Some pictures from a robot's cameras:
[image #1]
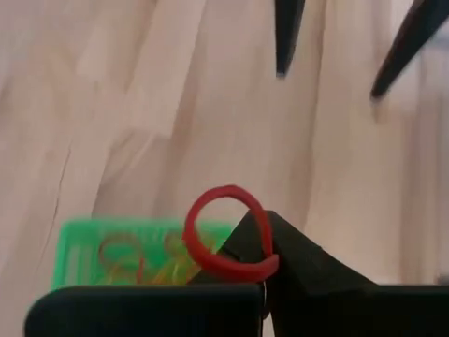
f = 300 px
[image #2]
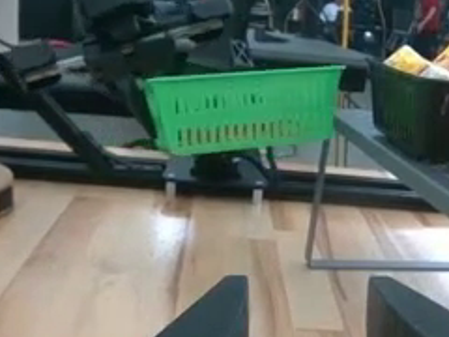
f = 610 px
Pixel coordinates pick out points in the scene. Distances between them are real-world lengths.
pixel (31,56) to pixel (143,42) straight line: 8.6 cm.
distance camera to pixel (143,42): 49.4 cm.
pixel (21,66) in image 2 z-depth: 47.6 cm.
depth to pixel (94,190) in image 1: 25.1 cm.
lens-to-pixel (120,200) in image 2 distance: 71.2 cm.
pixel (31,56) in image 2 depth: 47.7 cm.
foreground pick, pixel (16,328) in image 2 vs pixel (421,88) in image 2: Pixel (421,88) in image 2.
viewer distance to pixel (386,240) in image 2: 66.5 cm.
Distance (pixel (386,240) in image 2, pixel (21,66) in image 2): 41.4 cm.
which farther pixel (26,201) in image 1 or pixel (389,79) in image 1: Pixel (26,201) in image 1.
